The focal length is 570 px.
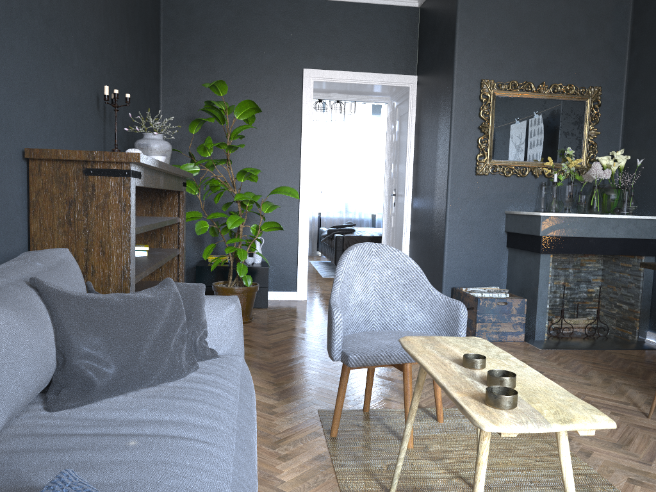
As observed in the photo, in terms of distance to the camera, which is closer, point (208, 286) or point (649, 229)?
point (649, 229)

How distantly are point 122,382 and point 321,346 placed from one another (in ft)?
7.96

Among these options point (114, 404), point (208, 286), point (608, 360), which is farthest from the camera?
point (208, 286)

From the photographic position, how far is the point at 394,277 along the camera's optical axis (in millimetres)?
2669

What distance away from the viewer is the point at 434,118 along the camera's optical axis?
5.08 metres

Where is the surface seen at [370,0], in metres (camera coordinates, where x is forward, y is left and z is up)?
(5.56, -0.42, 2.49)

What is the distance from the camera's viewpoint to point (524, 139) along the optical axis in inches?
185

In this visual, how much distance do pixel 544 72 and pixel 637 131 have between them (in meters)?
0.89

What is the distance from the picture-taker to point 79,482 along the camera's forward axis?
940 mm

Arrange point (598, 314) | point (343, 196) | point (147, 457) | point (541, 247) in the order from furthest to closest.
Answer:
1. point (343, 196)
2. point (598, 314)
3. point (541, 247)
4. point (147, 457)

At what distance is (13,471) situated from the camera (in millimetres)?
1169

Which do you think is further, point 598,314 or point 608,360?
point 598,314

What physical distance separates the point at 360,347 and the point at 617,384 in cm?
187

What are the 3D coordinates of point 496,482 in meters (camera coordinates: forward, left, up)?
(2.06, -0.61, -0.82)

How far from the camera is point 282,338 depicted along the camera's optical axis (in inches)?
162

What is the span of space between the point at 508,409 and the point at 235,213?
12.1 ft

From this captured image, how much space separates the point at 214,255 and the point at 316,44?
228 centimetres

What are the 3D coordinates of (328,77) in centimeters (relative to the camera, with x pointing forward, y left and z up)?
(555, 0, 173)

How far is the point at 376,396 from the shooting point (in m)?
2.95

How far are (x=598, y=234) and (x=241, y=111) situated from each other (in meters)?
2.85

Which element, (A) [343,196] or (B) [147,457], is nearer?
(B) [147,457]

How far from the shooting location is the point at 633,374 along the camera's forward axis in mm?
3502

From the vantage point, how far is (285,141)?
5.60 metres
